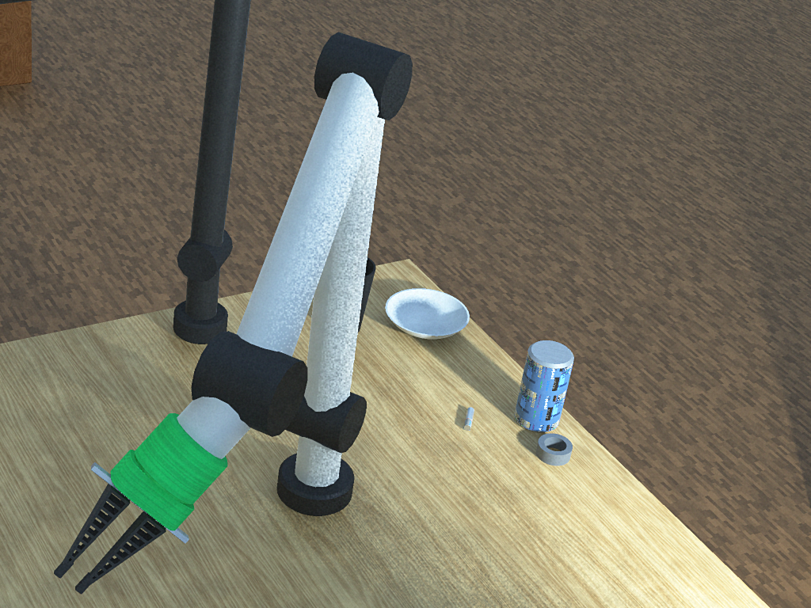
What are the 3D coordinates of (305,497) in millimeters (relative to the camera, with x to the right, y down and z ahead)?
(-129, 249, 1918)

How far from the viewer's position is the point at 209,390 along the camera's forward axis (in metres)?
1.385

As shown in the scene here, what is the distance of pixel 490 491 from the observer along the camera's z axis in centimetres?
202.6

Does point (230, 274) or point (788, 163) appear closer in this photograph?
point (230, 274)

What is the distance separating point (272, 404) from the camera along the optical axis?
136.6 centimetres

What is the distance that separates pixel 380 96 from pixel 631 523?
73.8cm

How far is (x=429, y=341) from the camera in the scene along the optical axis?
230.9cm

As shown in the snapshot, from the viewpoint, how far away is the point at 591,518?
200.6cm

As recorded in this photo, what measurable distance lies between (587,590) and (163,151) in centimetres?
299.3

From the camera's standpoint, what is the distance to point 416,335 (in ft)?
7.488

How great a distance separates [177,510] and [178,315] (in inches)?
33.51

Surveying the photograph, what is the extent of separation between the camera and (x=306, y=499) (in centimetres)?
191.8

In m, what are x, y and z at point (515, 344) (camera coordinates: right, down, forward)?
(0.290, 0.108, 3.952)

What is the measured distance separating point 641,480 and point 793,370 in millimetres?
724

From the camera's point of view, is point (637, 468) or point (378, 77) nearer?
point (378, 77)

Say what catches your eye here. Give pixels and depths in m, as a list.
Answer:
- battery (469, 419): 2.138 m

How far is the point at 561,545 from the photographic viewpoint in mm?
1952

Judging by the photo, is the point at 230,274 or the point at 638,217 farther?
the point at 638,217
